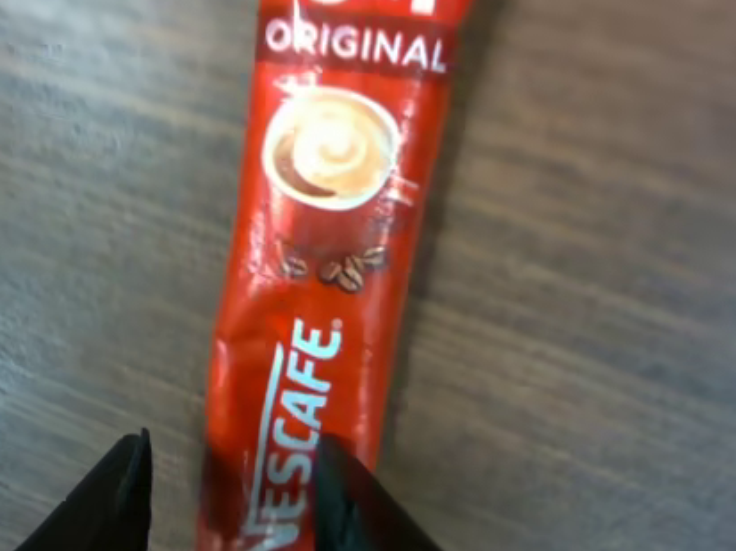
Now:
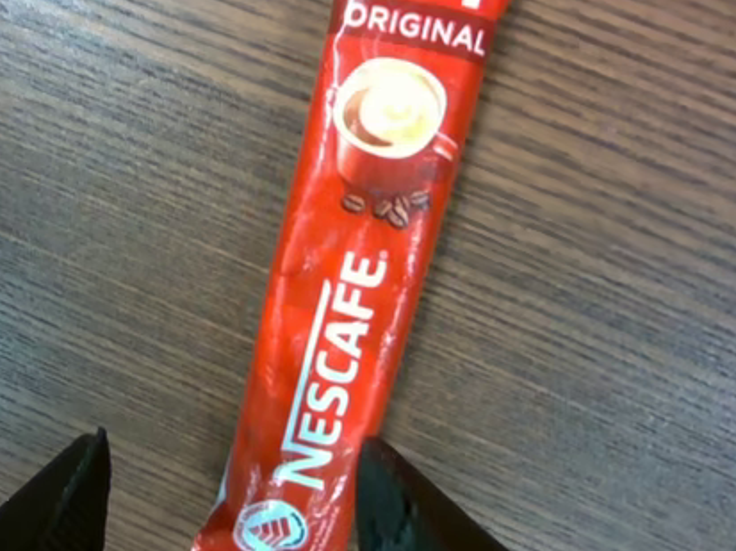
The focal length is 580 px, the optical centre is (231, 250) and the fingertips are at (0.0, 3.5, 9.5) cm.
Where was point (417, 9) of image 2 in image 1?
[354, 22]
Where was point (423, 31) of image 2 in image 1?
[362, 49]
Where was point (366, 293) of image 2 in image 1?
[320, 365]
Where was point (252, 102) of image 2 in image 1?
[186, 133]
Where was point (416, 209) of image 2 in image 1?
[371, 269]
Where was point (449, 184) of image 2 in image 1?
[415, 229]
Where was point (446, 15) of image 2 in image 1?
[391, 25]
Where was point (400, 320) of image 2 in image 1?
[367, 390]
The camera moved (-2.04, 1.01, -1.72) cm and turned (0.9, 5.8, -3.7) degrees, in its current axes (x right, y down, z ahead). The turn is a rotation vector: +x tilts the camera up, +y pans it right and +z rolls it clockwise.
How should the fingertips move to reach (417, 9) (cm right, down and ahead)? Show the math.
Match in image 1: (354, 22)
Lens distortion: small
With the camera's turn undone = (354, 22) rotated by (-0.9, -5.8, 3.7) degrees = (307, 43)
Disparity in x = 307 - 417 = -110 px
Pixels from centre = 307 - 231 = 76 px
Depth = (focal length * move right - pixels from centre * move ahead) / disparity = (580 * (-2.04) - 76 * (-1.72)) / (-110) = (-1183.2 - (-130.72)) / (-110) = -1052.48 / (-110) = 9.6 cm
Right of the camera = (x - centre x) * depth / focal length = (417 - 231) * 9.6 / 580 = 3.1 cm
Down from the camera = (y - centre y) * depth / focal length = (9 - 250) * 9.6 / 580 = -4.0 cm
From the fingertips = (right, down, depth) - fingertips = (3.1, -4.0, 9.6) - (0.0, 3.5, 9.5) = (3.1, -7.5, 0.1) cm
Is that point where the fingertips would close? no
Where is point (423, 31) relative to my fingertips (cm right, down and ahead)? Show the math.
Match in image 1: (362, 49)
Lens distortion: small
With the camera's turn undone = (362, 49) rotated by (-0.9, -5.8, 3.7) degrees = (313, 70)
Disparity in x = 313 - 423 = -110 px
Pixels from centre = 313 - 231 = 82 px
Depth = (focal length * move right - pixels from centre * move ahead) / disparity = (580 * (-2.04) - 82 * (-1.72)) / (-110) = (-1183.2 - (-141.04)) / (-110) = -1042.16 / (-110) = 9.5 cm
Right of the camera = (x - centre x) * depth / focal length = (423 - 231) * 9.5 / 580 = 3.1 cm
Down from the camera = (y - centre y) * depth / focal length = (31 - 250) * 9.5 / 580 = -3.6 cm
From the fingertips = (right, down, depth) - fingertips = (3.1, -3.6, 9.5) - (0.0, 3.5, 9.5) = (3.1, -7.1, 0.0) cm
Is that point where the fingertips would close? no
